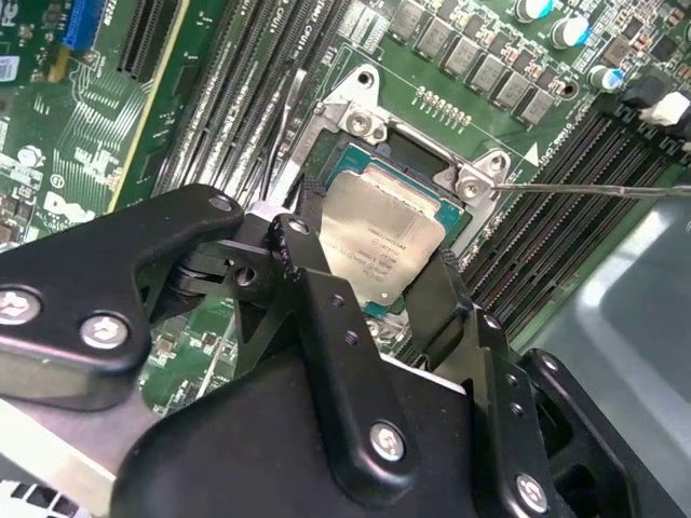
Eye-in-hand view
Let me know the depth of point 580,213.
about 162 millimeters
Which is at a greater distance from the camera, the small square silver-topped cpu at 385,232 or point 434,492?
the small square silver-topped cpu at 385,232
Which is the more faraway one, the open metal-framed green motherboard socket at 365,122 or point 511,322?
point 511,322
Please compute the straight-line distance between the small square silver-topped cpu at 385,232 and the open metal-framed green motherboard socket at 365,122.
about 38 millimeters
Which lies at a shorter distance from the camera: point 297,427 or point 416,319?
point 297,427
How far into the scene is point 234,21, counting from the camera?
about 136 millimeters
